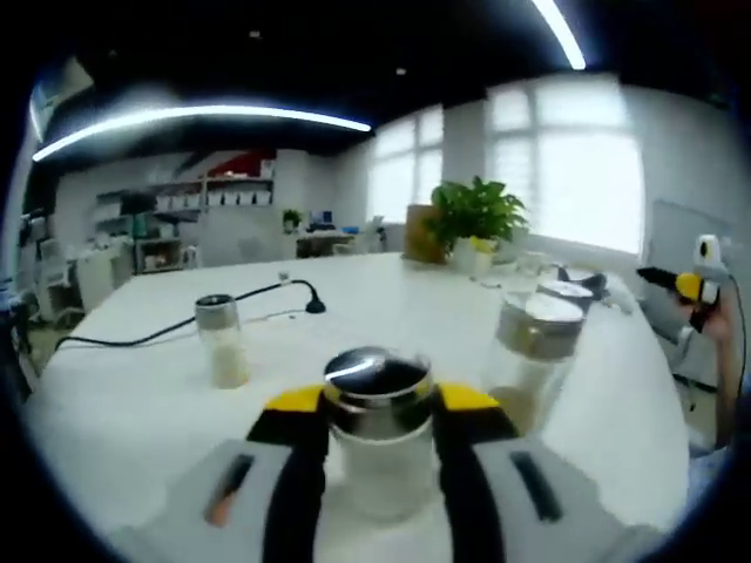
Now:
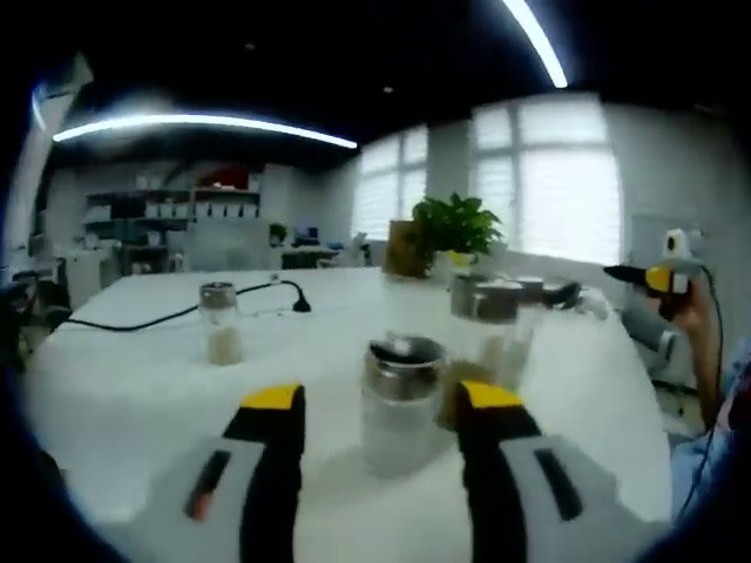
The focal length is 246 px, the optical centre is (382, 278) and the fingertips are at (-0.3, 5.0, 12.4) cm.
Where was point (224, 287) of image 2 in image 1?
[222, 303]
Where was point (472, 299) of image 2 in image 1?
[525, 332]
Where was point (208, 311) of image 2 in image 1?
[206, 330]
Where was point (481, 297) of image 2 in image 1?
[536, 331]
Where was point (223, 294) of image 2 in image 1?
[222, 311]
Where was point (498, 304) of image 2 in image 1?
[553, 338]
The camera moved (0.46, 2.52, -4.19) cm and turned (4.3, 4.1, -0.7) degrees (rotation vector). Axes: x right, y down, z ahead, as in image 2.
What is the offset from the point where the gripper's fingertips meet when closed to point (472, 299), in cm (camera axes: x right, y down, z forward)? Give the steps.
Same point in image 1: (525, 332)
Lens distortion: too large to triangulate
Depth by eye ≈ 15.8 cm
Right of the camera ≈ 6.1 cm
Down from the camera ≈ 1.4 cm
Offset = (right, down, depth) - fingertips = (6.1, 1.4, 15.8) - (-0.3, 5.0, 12.4) = (6.4, -3.6, 3.4) cm
Between the fingers? no
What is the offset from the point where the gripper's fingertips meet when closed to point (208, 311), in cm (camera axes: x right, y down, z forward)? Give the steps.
Same point in image 1: (206, 330)
Lens distortion: too large to triangulate
Depth by eye ≈ 21.0 cm
Right of the camera ≈ -18.4 cm
Down from the camera ≈ 3.5 cm
Offset = (right, down, depth) - fingertips = (-18.4, 3.5, 21.0) - (-0.3, 5.0, 12.4) = (-18.1, -1.5, 8.6) cm
Between the fingers? no
